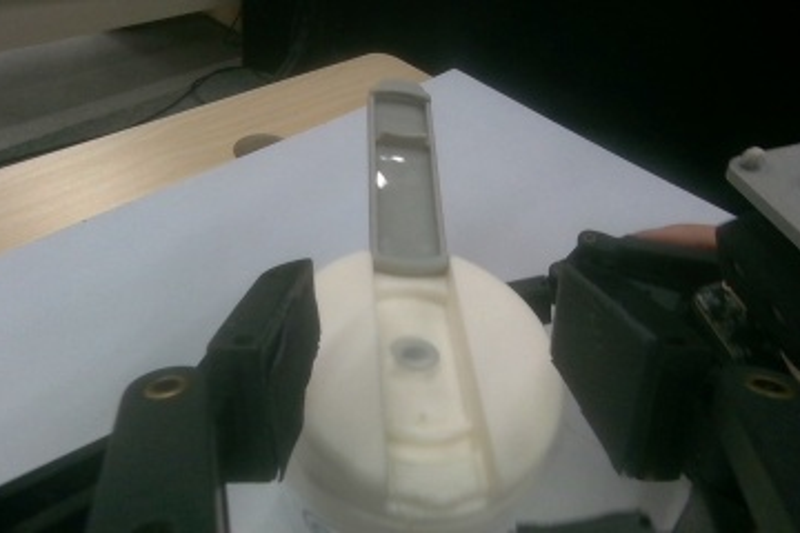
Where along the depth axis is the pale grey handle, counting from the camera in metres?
~0.158 meters
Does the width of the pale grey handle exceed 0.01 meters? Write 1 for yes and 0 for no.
1
